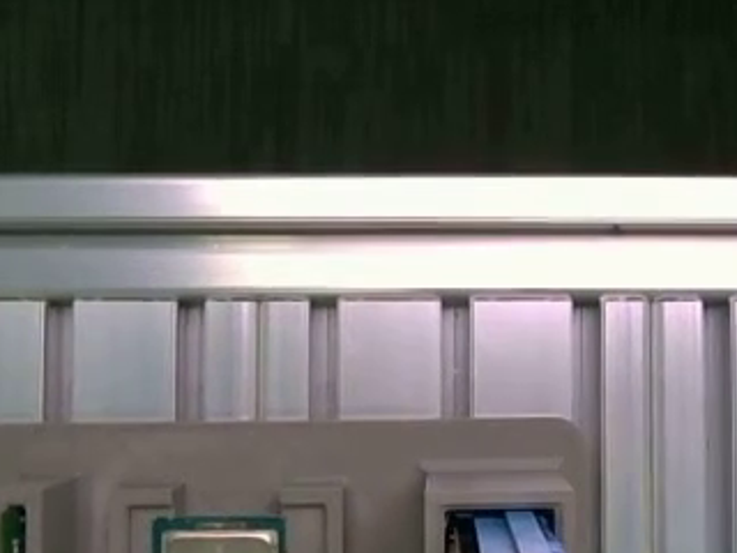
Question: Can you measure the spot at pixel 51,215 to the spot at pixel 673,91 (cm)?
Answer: About 94.0 centimeters

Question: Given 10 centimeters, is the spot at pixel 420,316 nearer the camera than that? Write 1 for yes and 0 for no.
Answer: 0

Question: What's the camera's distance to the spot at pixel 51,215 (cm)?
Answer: About 28.5 centimeters

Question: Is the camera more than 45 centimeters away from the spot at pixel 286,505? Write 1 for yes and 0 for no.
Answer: 0

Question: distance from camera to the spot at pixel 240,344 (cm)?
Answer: About 27.7 centimeters

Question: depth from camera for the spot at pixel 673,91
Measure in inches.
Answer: About 42.4 inches

